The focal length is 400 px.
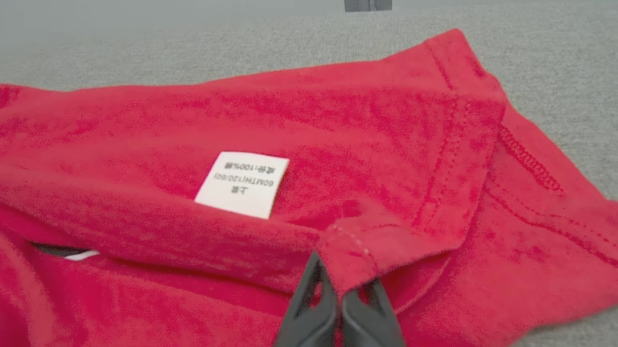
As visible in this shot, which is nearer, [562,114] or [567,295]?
[567,295]

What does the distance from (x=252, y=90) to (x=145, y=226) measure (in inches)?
2.90

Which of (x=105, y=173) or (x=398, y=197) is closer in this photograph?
(x=398, y=197)

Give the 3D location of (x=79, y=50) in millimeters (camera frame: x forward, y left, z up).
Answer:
(310, 167, 89)

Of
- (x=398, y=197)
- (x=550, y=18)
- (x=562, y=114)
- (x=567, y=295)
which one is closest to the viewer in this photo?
(x=567, y=295)

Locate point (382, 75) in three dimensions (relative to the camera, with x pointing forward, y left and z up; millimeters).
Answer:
(178, -33, 43)

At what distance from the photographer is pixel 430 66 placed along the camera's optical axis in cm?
17.6

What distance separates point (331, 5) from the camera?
0.572m

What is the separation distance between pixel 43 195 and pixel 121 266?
0.108 ft

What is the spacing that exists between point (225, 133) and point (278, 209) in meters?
0.047

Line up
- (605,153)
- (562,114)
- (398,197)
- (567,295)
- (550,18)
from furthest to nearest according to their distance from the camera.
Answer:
(550,18)
(562,114)
(605,153)
(398,197)
(567,295)

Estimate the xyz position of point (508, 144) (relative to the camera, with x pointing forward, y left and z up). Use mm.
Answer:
(144, -74, 11)

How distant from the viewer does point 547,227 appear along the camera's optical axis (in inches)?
4.56

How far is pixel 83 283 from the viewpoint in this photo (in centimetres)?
12.0

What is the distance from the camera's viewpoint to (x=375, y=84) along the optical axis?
150 mm

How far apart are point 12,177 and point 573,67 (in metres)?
0.241

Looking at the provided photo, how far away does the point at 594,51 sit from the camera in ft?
0.668

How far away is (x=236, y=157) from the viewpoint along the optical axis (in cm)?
13.7

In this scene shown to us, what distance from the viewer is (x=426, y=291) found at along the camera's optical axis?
0.337ft

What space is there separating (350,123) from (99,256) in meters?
0.097

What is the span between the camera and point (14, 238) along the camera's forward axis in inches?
5.25

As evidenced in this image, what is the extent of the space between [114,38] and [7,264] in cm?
24.1

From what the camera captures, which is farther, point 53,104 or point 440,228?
point 53,104
